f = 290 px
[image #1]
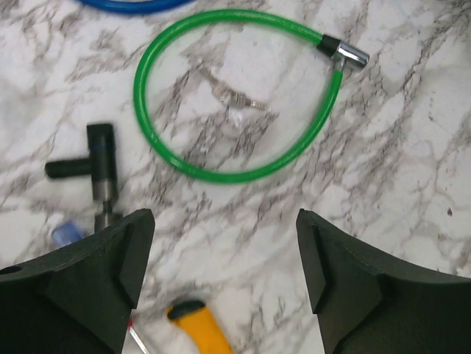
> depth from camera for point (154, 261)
Approx. 0.303 m.
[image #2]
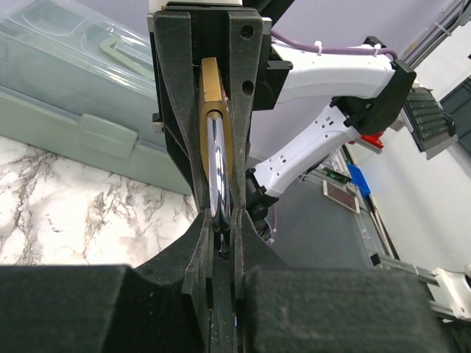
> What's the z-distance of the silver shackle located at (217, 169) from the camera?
Approx. 0.132 m.
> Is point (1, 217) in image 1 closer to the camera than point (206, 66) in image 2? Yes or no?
No.
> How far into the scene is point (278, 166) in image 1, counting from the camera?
Approx. 0.312 m.
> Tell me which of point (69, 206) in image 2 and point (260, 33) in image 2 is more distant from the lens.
Point (69, 206) in image 2.
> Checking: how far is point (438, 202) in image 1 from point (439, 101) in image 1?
Approx. 0.128 m.
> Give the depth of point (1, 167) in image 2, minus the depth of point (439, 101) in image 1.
0.117 m.
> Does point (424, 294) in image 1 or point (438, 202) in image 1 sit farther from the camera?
Point (438, 202) in image 1.
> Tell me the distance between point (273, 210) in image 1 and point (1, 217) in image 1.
Approx. 0.274 m.
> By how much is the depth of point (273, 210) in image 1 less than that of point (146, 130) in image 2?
0.187 m.
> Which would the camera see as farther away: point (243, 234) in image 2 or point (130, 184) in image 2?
Point (130, 184) in image 2.
